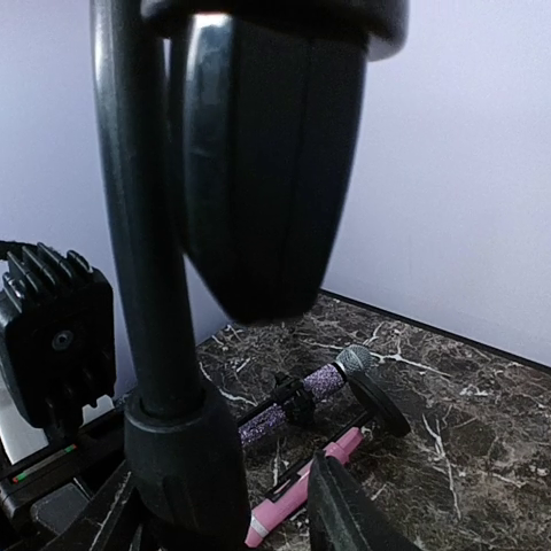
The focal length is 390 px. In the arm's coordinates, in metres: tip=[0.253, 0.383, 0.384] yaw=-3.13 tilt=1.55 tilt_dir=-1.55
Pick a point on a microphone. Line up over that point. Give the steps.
Microphone: at (296, 396)
Spot straight below the gripper: below the picture
Gap right in the picture ≈ 0.016 m
Gap up in the picture ≈ 0.282 m
Picture right, in the arm's axes = (cos(yaw), sin(yaw)) = (cos(-3.13), sin(-3.13)) = (-1.000, -0.012)
Picture up, in the arm's axes = (-sin(yaw), cos(yaw)) = (0.012, -1.000)
Move = gap right × picture right + gap up × picture up = 0.016 × (-1.000, -0.012) + 0.282 × (0.012, -1.000) = (-0.013, -0.282) m
New position = tip + move = (0.253, 0.383) + (-0.013, -0.282) = (0.240, 0.101) m
Distance to move = √((-0.013)² + (-0.282)²) = 0.282 m
Lined up before moving (within 0.02 m)? 0.282 ≥ 0.02, so no
